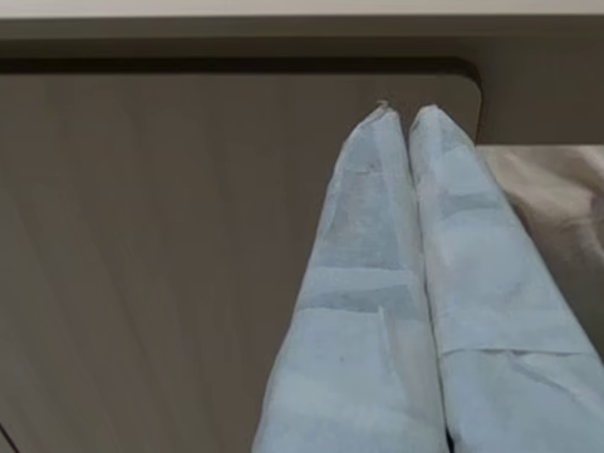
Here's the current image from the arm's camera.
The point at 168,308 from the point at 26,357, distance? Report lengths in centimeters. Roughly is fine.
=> It's about 15 cm.
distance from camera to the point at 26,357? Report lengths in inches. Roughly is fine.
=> The depth is 27 in.
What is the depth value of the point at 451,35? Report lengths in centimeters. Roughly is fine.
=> 43 cm, roughly.
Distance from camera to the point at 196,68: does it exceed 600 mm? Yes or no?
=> no
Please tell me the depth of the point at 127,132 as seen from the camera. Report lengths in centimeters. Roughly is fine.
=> The camera is 49 cm from the point at 127,132.
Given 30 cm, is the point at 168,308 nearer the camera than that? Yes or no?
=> no
